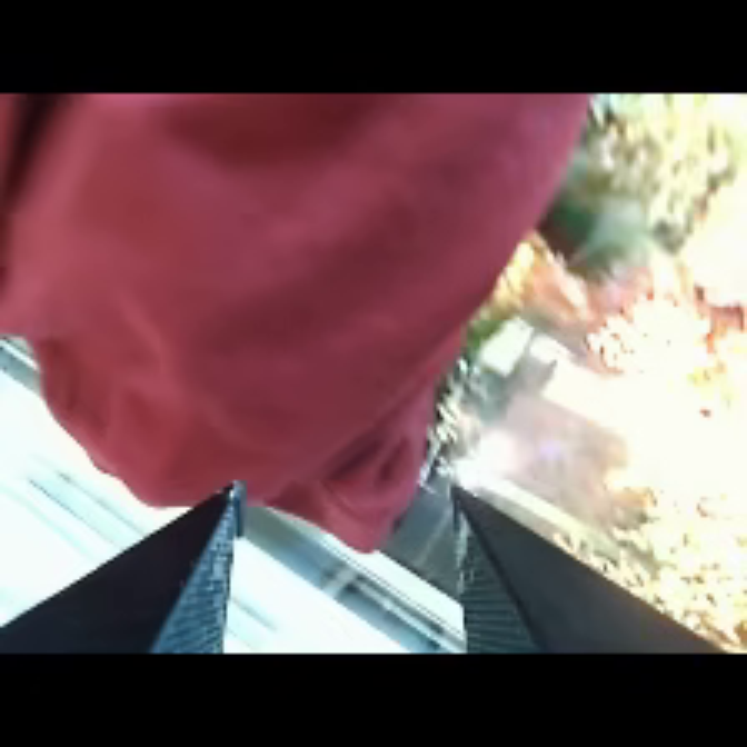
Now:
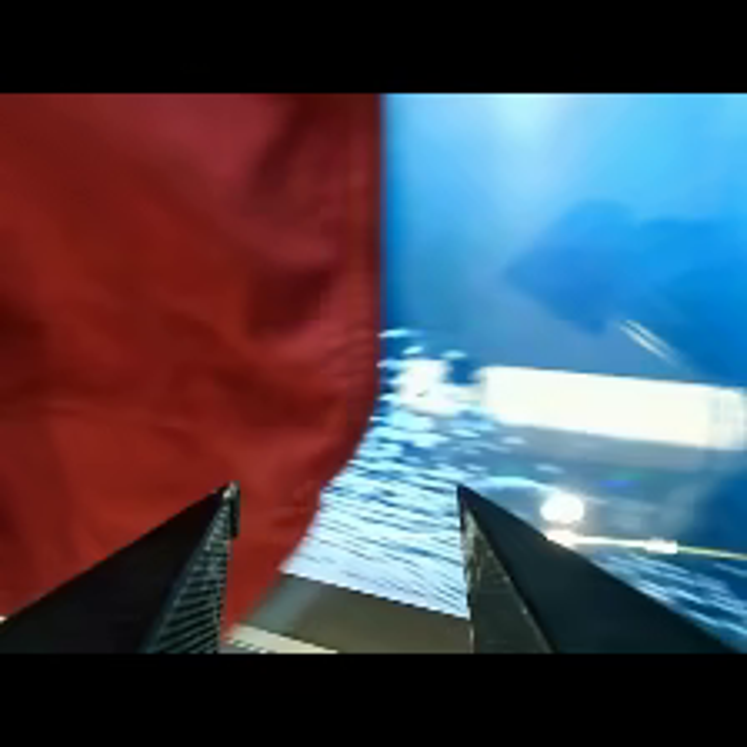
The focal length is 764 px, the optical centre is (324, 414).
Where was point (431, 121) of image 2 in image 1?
out of view
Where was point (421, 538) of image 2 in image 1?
out of view
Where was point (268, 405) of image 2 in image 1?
out of view
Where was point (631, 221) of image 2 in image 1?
out of view
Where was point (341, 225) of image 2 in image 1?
out of view
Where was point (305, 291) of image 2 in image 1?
out of view
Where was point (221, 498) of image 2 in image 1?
on the gripper
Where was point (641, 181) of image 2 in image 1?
out of view
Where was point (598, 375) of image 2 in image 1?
out of view
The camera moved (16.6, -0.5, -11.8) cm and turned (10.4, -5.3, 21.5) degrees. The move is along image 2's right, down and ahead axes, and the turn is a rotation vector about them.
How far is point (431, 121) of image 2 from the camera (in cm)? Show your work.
Match in image 1: out of view, so can't triangulate
Depth ≈ 21.7 cm
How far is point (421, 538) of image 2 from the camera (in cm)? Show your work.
Match in image 1: out of view, so can't triangulate
Depth ≈ 27.1 cm
